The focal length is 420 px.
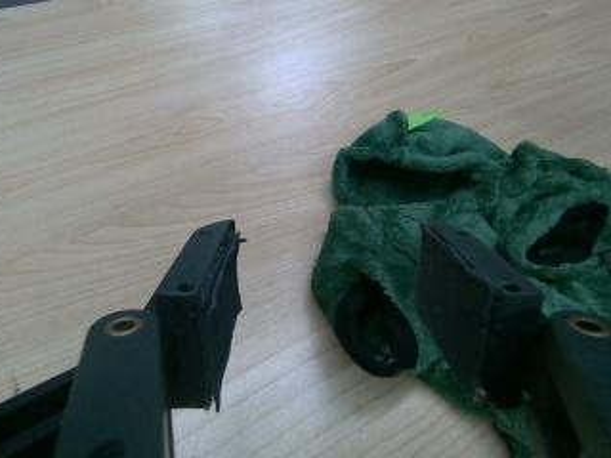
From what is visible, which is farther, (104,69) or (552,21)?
(552,21)

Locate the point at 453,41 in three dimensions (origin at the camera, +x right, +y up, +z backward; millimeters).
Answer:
(127, 162, -363)

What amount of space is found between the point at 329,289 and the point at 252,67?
194mm

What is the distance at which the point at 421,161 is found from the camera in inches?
9.17

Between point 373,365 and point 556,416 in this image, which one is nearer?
point 556,416

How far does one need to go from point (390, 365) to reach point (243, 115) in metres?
0.190

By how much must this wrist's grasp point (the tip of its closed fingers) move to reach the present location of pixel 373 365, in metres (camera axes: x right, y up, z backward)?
(0.022, -0.045, -0.048)

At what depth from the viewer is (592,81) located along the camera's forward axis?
35.4 centimetres

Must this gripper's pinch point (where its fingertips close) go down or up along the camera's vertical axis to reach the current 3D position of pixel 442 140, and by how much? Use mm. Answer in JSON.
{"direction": "up", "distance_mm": 59}

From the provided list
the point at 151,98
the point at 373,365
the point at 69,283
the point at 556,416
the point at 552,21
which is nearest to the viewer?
the point at 556,416

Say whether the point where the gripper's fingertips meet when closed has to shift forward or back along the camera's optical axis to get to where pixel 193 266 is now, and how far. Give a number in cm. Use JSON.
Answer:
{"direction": "back", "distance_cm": 3.4}

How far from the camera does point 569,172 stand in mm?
236

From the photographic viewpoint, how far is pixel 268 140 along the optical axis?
0.268m

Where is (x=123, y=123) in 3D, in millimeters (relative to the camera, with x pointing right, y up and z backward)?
(-118, 68, -261)

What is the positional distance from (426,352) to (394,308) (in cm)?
2.3

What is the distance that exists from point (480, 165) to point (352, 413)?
15.6cm

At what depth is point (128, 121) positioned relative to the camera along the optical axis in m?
0.262

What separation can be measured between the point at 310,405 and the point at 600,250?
165mm

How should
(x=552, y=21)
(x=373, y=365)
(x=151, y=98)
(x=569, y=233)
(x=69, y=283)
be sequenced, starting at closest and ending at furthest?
1. (x=373, y=365)
2. (x=69, y=283)
3. (x=569, y=233)
4. (x=151, y=98)
5. (x=552, y=21)

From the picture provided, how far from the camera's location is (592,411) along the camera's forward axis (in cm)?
5.4

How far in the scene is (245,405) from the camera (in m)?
0.178

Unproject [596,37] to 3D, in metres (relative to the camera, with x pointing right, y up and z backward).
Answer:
(0.270, 0.178, -0.396)

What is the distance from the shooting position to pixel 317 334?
0.656 feet

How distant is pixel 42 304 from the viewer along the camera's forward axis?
189mm

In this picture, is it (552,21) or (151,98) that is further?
(552,21)

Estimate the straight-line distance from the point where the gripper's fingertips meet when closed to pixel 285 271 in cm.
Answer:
10.4

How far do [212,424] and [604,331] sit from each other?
15.1 cm
